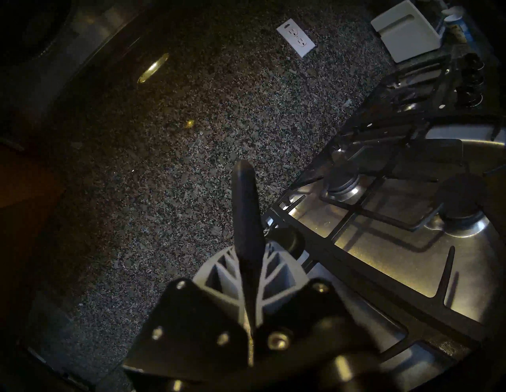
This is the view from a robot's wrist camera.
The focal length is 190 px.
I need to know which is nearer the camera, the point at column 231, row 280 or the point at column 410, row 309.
the point at column 231, row 280
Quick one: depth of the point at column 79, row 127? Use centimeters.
41.5 cm
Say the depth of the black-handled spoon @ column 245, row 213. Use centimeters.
11.8 cm
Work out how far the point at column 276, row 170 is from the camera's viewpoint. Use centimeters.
55.8 cm
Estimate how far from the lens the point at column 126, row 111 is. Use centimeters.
43.9 cm
